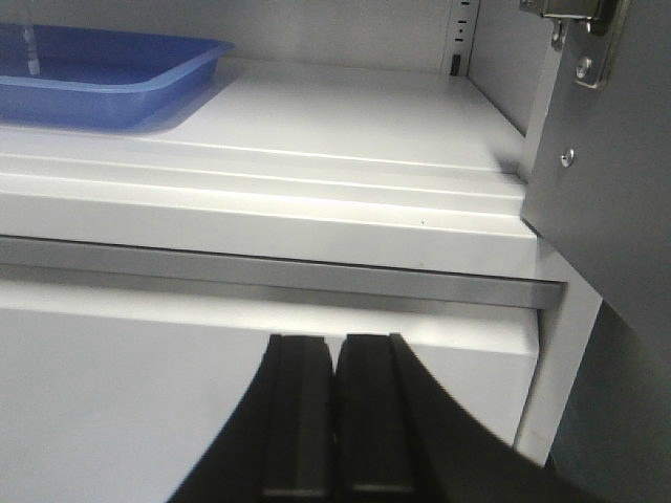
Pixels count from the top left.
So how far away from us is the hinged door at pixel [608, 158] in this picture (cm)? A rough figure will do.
20 cm
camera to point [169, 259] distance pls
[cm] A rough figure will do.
27 cm
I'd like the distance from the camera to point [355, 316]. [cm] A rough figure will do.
28 cm
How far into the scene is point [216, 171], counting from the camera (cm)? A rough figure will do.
29 cm
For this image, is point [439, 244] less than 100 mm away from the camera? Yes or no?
No
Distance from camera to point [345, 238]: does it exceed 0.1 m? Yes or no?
Yes
